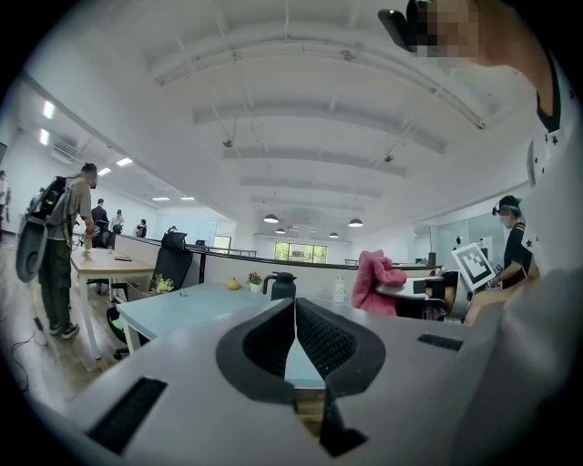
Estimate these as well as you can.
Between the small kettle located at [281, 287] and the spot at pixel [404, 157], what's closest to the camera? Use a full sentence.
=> When the small kettle located at [281, 287] and the spot at pixel [404, 157] are compared by distance to the camera, the closer is the small kettle located at [281, 287].
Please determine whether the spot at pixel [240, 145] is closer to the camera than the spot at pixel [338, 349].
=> No.
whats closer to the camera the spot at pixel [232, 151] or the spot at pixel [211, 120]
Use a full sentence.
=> Looking at the spot at pixel [232, 151] and the spot at pixel [211, 120], the camera sits closer to the spot at pixel [211, 120].
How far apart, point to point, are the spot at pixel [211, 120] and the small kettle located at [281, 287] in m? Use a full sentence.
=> The small kettle located at [281, 287] lies at a distance from the spot at pixel [211, 120] of about 3.19 m.
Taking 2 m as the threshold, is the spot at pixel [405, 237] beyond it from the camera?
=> Yes.
